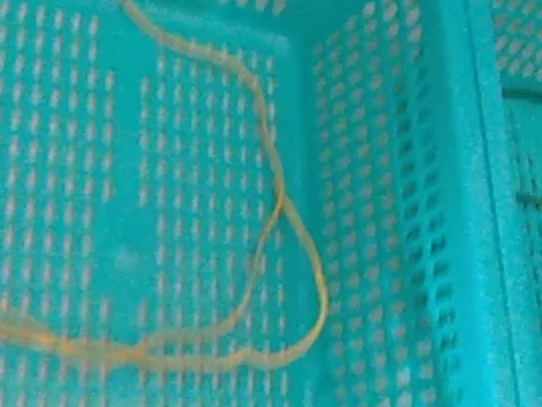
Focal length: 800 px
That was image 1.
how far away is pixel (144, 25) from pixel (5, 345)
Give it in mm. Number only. 186
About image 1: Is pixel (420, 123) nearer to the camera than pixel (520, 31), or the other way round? pixel (420, 123)
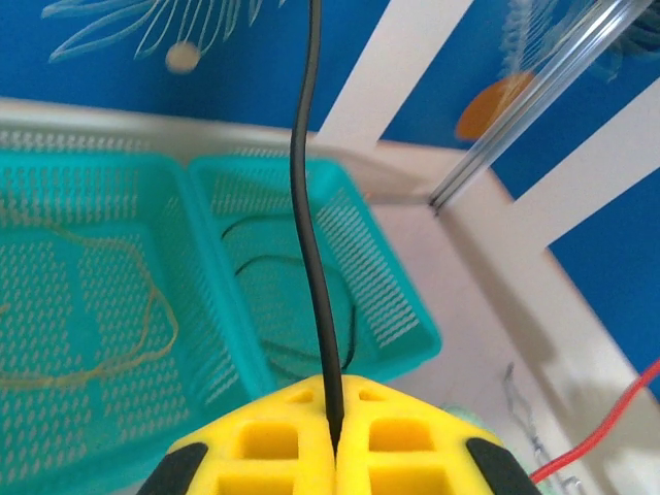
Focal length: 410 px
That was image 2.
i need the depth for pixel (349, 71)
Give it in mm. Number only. 571
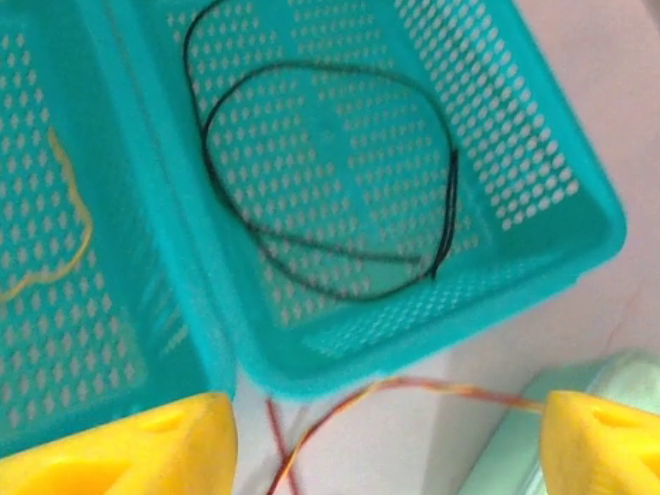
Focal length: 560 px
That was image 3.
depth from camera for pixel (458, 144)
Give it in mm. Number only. 446
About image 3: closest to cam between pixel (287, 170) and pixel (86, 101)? pixel (86, 101)
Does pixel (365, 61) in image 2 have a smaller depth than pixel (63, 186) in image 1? no
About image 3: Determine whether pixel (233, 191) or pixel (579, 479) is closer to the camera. pixel (579, 479)
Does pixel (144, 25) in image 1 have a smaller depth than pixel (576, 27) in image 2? yes
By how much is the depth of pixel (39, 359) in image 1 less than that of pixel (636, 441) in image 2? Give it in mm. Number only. 330
